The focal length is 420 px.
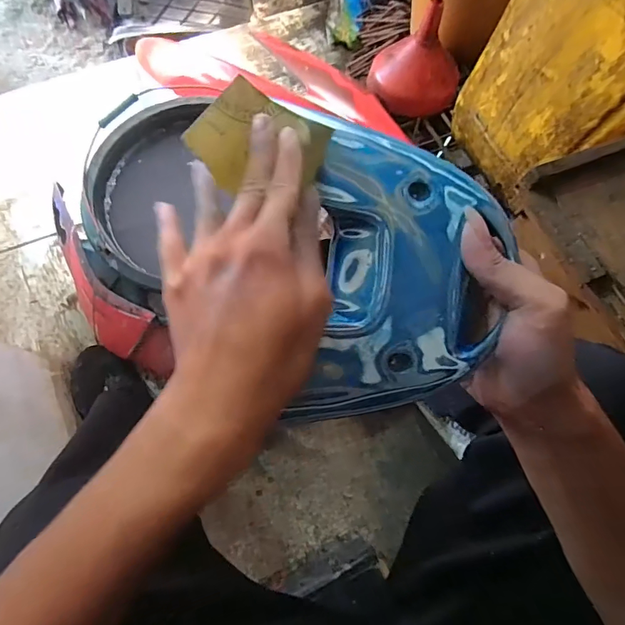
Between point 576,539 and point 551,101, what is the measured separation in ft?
1.422

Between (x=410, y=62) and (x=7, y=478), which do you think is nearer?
(x=7, y=478)

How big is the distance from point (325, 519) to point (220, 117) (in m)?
0.681

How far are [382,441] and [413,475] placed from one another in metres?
0.072

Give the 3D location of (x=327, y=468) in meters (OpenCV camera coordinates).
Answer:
(0.021, 0.268, 0.766)

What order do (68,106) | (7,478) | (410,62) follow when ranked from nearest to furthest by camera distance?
(7,478)
(410,62)
(68,106)

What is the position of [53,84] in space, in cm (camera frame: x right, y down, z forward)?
(-62.1, -54.8, 91.4)

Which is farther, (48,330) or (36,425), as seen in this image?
(48,330)

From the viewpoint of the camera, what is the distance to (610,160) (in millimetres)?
398

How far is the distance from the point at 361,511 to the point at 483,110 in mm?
647

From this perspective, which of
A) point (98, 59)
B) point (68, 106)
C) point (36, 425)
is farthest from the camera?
point (98, 59)

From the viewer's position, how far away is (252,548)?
71.2 centimetres

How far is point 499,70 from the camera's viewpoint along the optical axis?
0.526m

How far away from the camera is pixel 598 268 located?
1.198 ft

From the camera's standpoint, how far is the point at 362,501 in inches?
29.65

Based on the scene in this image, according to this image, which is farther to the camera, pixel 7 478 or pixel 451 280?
pixel 7 478

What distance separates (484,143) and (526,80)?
11.6 centimetres

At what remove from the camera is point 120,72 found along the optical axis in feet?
3.065

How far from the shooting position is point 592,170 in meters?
0.388

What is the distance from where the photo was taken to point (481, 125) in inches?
23.53

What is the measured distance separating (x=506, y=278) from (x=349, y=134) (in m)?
0.121

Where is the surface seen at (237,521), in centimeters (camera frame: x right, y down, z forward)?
(-12.8, 34.3, 72.0)

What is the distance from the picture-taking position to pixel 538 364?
0.237 meters
